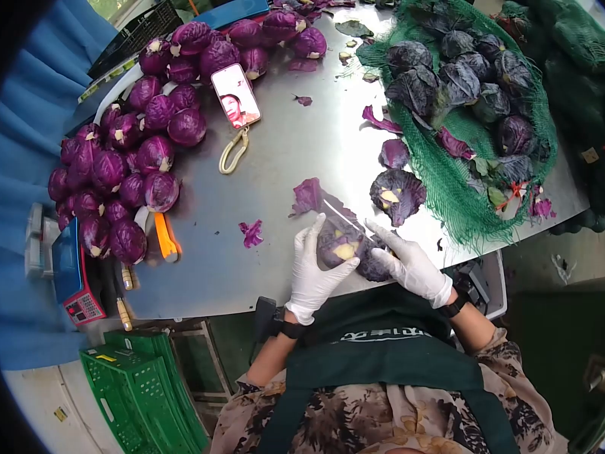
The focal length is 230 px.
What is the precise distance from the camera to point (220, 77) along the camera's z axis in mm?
426

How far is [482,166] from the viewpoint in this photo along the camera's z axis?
0.389 meters

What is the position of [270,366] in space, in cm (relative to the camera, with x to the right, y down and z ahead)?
(-5.7, 22.2, 32.3)

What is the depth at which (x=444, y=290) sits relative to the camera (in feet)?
0.941

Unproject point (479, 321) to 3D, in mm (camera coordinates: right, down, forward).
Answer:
(274, 150, 263)

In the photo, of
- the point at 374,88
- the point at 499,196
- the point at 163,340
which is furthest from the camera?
the point at 163,340

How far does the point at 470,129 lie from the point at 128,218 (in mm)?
850

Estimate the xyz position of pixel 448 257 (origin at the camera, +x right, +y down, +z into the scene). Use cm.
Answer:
(29.3, 6.3, 40.0)

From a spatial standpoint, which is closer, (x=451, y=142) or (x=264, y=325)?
(x=264, y=325)

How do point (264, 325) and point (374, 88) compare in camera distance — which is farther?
point (374, 88)

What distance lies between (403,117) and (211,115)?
48.8 centimetres

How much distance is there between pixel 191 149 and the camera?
52.4 cm

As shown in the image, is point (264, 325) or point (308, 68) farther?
point (308, 68)

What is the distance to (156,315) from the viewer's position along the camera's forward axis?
0.466 metres

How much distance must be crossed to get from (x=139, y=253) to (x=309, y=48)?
0.640 meters

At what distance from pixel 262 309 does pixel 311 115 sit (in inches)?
16.50

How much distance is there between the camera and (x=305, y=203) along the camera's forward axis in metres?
0.449

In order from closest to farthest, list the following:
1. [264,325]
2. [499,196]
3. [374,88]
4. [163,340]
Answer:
[264,325] < [499,196] < [374,88] < [163,340]

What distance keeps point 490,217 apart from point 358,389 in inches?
16.44

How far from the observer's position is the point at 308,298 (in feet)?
1.114

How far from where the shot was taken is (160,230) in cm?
47.6

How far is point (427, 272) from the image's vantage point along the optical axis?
0.293 m

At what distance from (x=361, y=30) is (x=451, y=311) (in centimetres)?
77.6
